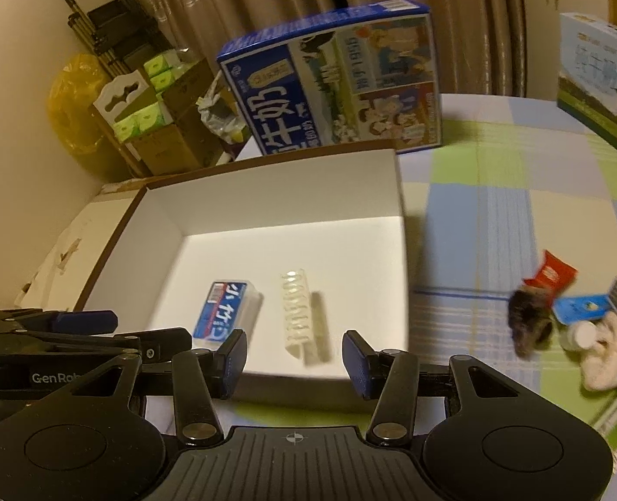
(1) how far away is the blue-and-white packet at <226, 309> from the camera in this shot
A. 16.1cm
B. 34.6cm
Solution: B.
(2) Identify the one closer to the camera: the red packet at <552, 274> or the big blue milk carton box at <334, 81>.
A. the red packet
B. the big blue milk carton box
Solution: A.
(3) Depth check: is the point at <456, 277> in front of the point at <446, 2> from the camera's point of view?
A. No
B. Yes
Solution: B.
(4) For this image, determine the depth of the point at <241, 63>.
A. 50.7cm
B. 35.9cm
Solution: B.
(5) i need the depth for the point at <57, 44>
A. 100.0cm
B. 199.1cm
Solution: A.
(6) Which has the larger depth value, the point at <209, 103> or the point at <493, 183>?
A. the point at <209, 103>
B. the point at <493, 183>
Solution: A.
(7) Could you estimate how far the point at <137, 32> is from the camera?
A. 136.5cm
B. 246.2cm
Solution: A.
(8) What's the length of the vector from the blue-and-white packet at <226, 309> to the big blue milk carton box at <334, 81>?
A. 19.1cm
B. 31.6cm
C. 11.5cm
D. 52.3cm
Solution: B.
